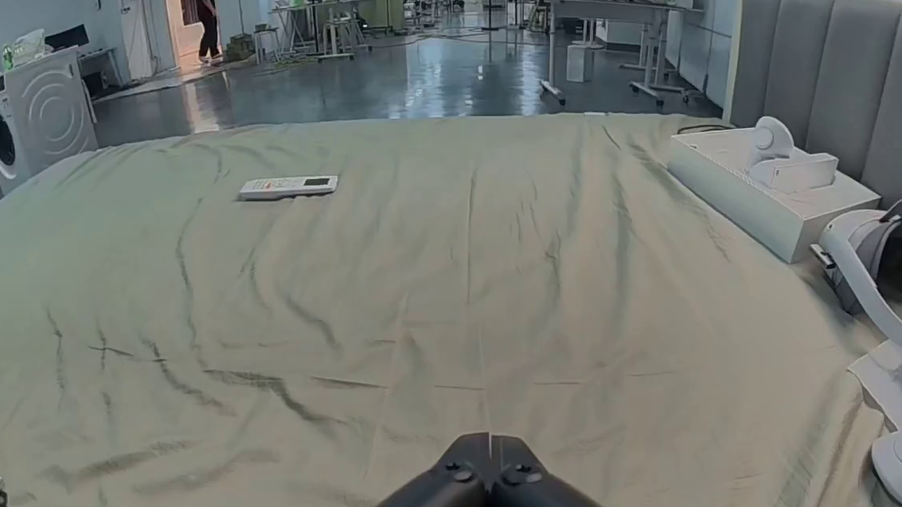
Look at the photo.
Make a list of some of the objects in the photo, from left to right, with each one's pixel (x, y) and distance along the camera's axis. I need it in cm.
white remote control: [276, 188]; 65.5 cm
white box: [712, 165]; 58.9 cm
white VR controller: [775, 162]; 52.2 cm

